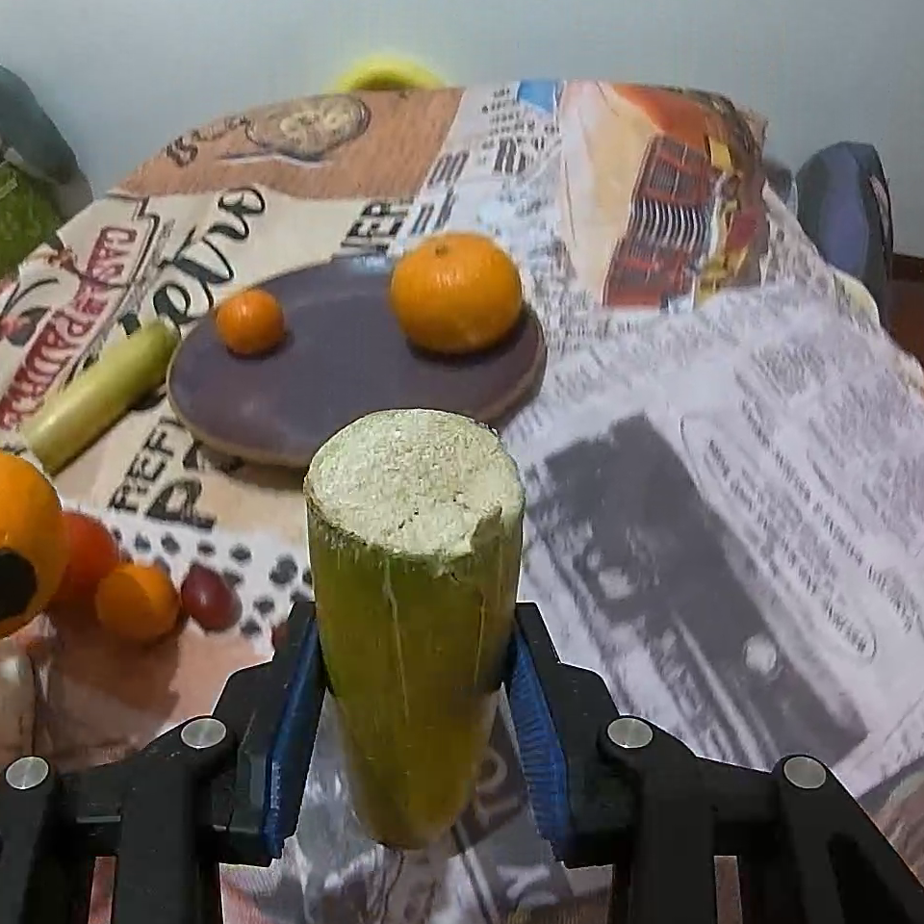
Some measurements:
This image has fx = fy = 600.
[request] If this photo were mirrored horizontally, which would appear on the left, the bigger orange at (454, 289) or the dark red fruit at (210, 596)?
A) the dark red fruit
B) the bigger orange
[reply] B
[request] Tap the bigger orange at (454, 289) on its side farthest from the dark red fruit at (210, 596). Does it scoot left or right as the camera sees it?
A) right
B) left
[reply] B
[request] Of the two upright gridlines in a rule-of-thirds overlay, which one, right or left, is closer to the printed cloth at (762, 437)?
A) left
B) right
[reply] B
